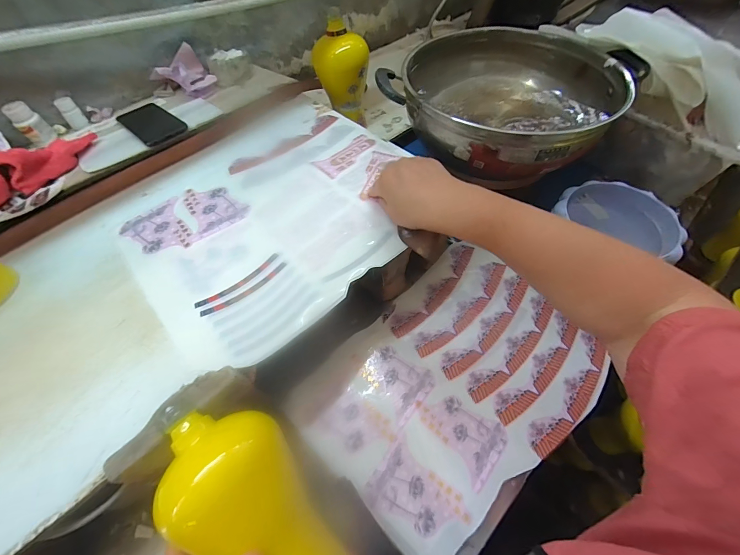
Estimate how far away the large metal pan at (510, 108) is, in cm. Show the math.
Endpoints: (375, 72), (647, 72)
Physical size ≈ 45.0 cm
Size in the image = 647 − 375 = 272 px
Focal length ≈ 330 px
Depth = focal length × physical size / size in the image = 330 × 45.0 / 272 = 54.6 cm
